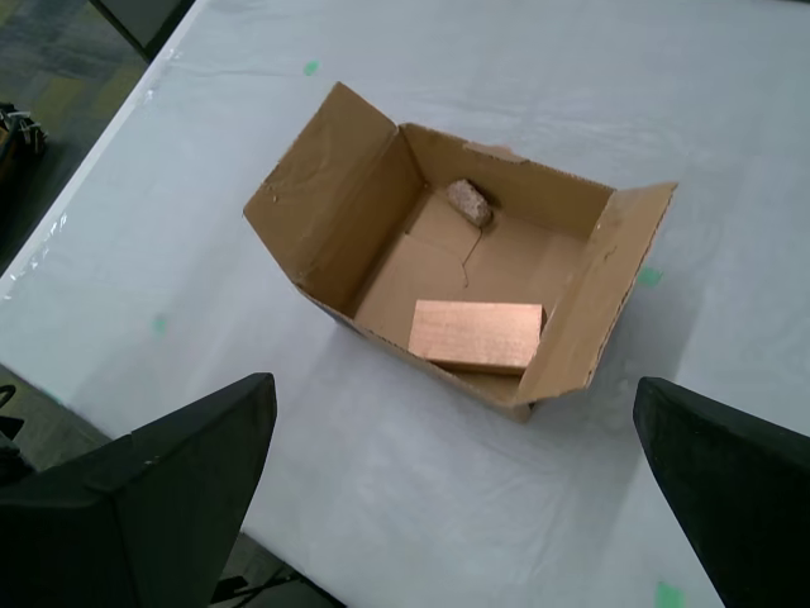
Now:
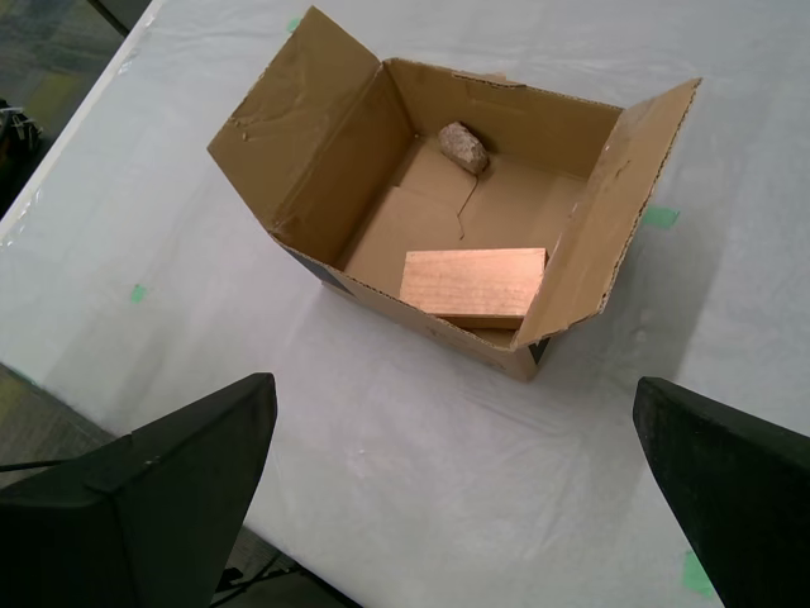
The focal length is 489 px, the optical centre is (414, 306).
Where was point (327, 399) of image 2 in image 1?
[340, 431]
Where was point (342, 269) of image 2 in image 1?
[355, 314]
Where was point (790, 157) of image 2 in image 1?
[760, 228]
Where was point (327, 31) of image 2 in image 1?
[351, 103]
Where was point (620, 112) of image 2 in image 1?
[611, 192]
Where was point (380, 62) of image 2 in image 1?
[396, 126]
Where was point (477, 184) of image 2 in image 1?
[481, 236]
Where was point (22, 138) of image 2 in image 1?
[28, 142]
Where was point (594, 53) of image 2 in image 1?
[590, 118]
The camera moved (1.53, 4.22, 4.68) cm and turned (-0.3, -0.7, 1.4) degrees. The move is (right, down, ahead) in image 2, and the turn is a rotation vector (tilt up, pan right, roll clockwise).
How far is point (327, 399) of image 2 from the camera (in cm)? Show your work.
Same point in image 1: (340, 431)
Lens distortion: small
Without the rotation = (340, 431) rotated by (0.3, 0.7, -1.4) degrees = (349, 430)
Parallax in y = 430 - 399 = 31 px
Pixels from centre = 430 - 306 = 124 px
Depth = (focal length × move down - pixels from centre × move ahead) / parallax = (489 × 4.22 - 124 × 4.68) / 31 = (2063.58 - 580.32) / 31 = 1483.26 / 31 = 47.8 cm
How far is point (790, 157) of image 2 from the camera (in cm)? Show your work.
Same point in image 1: (760, 228)
Lens distortion: small
Without the rotation = (760, 228) rotated by (0.3, 0.7, -1.4) degrees = (767, 216)
Parallax in y = 216 - 157 = 59 px
Pixels from centre = 216 - 306 = -90 px
Depth = (focal length × move down - pixels from centre × move ahead) / parallax = (489 × 4.22 - (-90) × 4.68) / 59 = (2063.58 - (-421.2)) / 59 = 2484.78 / 59 = 42.1 cm
